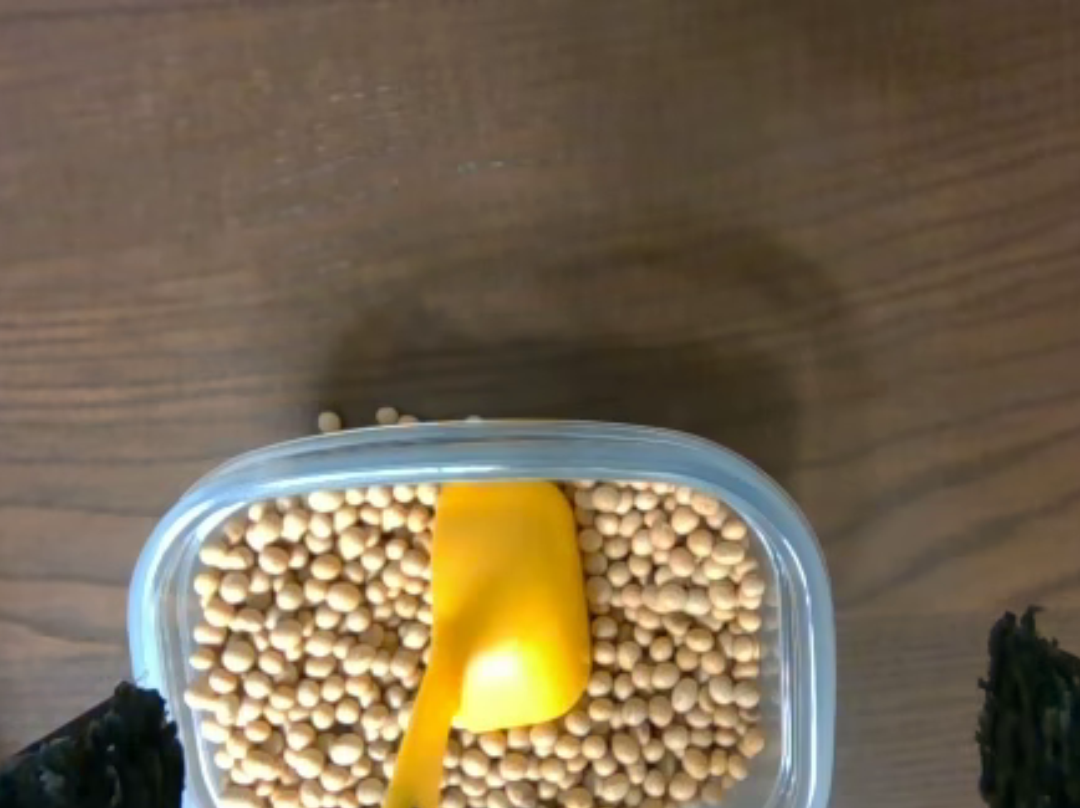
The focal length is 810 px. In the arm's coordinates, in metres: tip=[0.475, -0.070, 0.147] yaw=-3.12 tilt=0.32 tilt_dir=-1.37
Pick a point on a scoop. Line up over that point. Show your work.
Scoop: pixel (511, 620)
Spot straight below the gripper: (576, 538)
Offset right in the image ≈ -0.013 m
Offset up in the image ≈ -0.015 m
Image right, in the arm's axes = (cos(yaw), sin(yaw)) = (cos(-3.12), sin(-3.12)) = (-1.000, -0.022)
Image up, in the arm's axes = (-sin(yaw), cos(yaw)) = (0.022, -1.000)
Move = offset right · image right + offset up · image up = -0.013 · (-1.000, -0.022) + (-0.015) · (0.022, -1.000) = (0.013, 0.015) m
Goal = tip + move = (0.475, -0.070) + (0.013, 0.015) = (0.488, -0.055) m
Distance to move = √(0.013² + 0.015²) = 0.01985 m
Already lined up (within 0.02 m)? 0.01985 < 0.02, so yes
